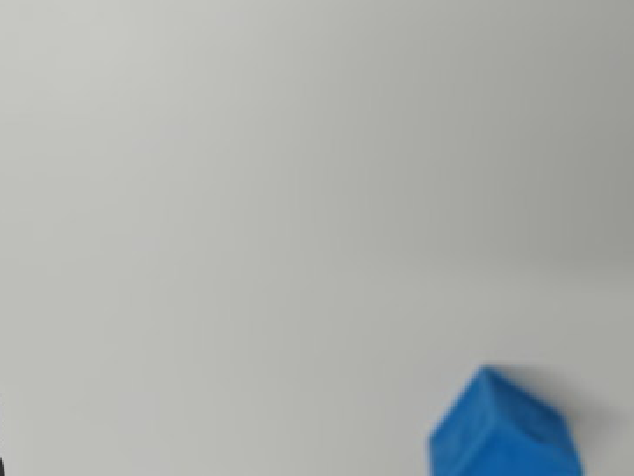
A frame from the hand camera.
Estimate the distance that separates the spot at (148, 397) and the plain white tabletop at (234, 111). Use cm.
16.5 centimetres
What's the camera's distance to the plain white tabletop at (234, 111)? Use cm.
43.4 centimetres
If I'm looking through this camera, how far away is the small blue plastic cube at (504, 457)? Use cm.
43.3 centimetres
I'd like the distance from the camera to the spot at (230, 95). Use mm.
431 millimetres
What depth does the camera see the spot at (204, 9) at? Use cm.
41.8 centimetres
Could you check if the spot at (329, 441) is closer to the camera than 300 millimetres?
no
